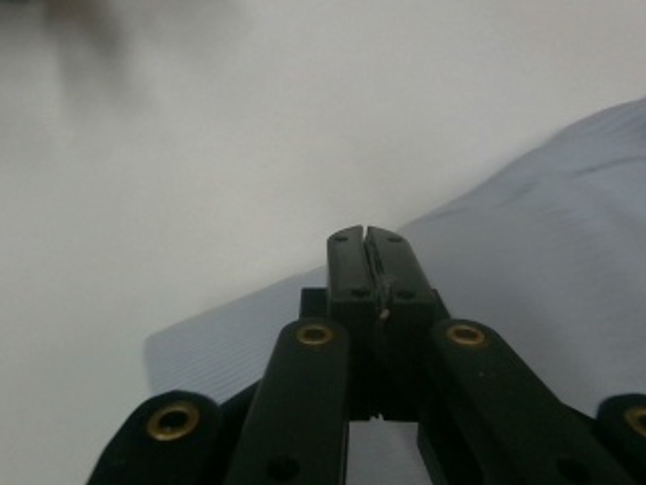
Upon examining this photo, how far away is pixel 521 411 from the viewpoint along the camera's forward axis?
58 mm

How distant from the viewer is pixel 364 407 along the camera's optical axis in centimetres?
8.3

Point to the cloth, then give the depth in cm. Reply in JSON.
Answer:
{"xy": [600, 251], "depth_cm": 18.4}

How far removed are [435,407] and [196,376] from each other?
12.9 centimetres

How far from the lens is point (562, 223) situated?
0.193m

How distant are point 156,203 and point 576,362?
0.664 feet

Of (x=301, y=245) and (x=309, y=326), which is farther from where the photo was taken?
(x=301, y=245)

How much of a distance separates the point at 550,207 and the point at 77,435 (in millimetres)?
222

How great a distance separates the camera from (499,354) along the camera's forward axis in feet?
0.228

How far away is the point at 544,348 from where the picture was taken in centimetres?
17.1

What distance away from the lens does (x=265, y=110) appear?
253 mm

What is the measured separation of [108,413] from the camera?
0.175 meters

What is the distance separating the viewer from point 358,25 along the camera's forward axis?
0.287 metres

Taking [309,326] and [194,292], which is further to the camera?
[194,292]

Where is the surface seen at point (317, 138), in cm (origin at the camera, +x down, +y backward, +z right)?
(-5.7, -24.0, -0.3)

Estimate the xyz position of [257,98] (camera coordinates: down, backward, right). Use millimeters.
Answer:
(-85, -258, -39)

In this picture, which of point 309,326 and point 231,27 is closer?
point 309,326

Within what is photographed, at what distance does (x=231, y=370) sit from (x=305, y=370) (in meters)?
0.122
